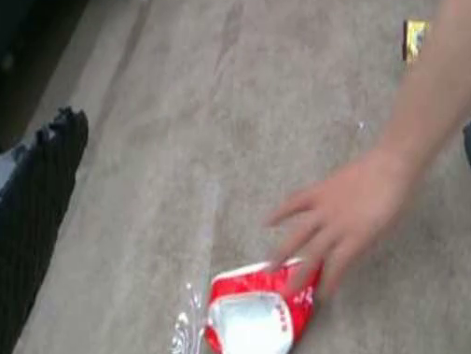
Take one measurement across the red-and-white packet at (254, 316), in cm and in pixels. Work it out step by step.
True size: about 11.9 cm
Endpoints: (208, 310), (306, 323)
Size in pixels = sqrt((306 - 208)^2 + (323 - 310)^2) = 99 px
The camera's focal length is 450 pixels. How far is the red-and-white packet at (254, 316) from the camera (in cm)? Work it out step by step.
Depth = focal length * true size / size in pixels = 450 * 11.9 / 99 = 54.1 cm
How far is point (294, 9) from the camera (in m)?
0.947
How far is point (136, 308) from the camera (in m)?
0.687
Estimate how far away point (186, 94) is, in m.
0.963
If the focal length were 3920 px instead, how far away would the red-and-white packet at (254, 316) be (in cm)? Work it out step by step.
Depth = focal length * true size / size in pixels = 3920 * 11.9 / 99 = 471.2 cm
